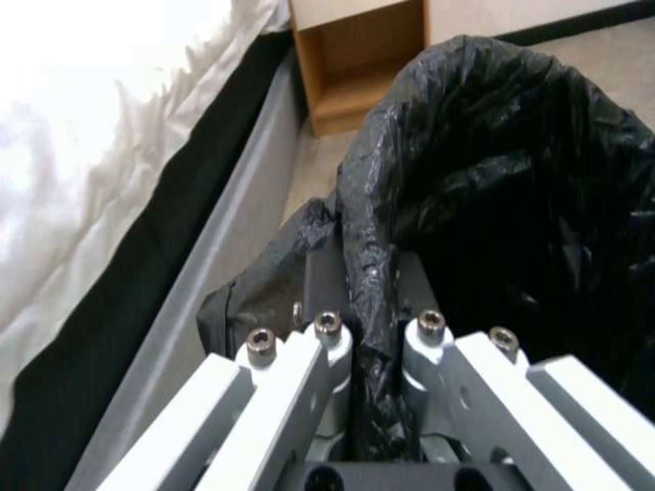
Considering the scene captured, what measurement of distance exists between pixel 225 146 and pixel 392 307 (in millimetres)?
725

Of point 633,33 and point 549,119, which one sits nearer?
point 549,119

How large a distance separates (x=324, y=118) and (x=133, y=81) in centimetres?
76.4

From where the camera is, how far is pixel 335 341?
0.300 feet

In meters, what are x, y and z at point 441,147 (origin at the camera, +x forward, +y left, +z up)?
(0.155, -0.053, 0.034)

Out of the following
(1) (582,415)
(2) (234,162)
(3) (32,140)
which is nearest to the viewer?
(1) (582,415)

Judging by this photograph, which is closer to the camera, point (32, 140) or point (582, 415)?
point (582, 415)

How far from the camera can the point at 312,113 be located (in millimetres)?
1135

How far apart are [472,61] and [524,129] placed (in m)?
0.047

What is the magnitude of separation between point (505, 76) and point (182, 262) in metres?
0.566

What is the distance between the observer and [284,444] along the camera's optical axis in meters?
0.068

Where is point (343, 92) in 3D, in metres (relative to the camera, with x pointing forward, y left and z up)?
(1.191, -0.060, 0.408)

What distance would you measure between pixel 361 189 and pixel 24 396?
0.416 meters

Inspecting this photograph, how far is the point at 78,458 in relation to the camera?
392 mm

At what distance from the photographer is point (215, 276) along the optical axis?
1.963ft

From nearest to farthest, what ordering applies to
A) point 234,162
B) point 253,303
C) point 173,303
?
point 253,303 < point 173,303 < point 234,162

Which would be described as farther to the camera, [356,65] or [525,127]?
[356,65]

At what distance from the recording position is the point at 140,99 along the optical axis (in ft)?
1.471

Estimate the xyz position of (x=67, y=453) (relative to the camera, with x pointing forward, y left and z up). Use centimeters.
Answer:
(38.1, 29.9, -18.1)

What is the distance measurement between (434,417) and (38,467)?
0.448m

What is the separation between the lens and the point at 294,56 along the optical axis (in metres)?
1.163

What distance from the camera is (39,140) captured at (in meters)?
0.321

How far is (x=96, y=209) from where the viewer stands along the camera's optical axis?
0.379 meters
